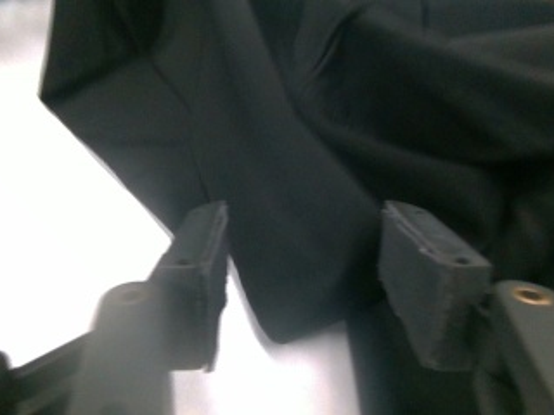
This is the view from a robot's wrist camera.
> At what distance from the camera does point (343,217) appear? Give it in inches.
Approx. 4 inches
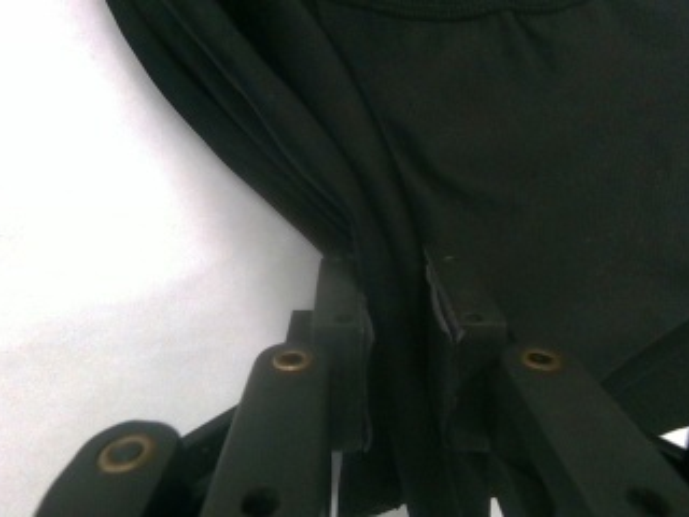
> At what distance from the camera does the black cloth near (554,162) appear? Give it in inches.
Approx. 6 inches
